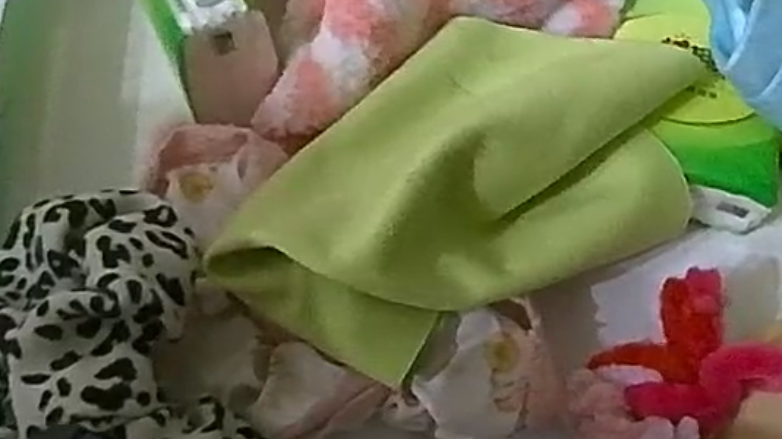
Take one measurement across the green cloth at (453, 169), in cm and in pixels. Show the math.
Physical span ≈ 5.6 cm
Opposite edges: (400, 69), (521, 295)
Span in the image = √((521 - 400)² + (295 - 69)²) = 256 px
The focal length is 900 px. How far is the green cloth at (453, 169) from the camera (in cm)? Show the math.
Depth = focal length · physical span / span in the image = 900 · 5.6 / 256 = 19.7 cm
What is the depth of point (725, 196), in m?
0.21
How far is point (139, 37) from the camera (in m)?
0.23
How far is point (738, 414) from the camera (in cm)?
18.5
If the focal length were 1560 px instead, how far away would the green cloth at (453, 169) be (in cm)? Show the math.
Depth = focal length · physical span / span in the image = 1560 · 5.6 / 256 = 34.1 cm
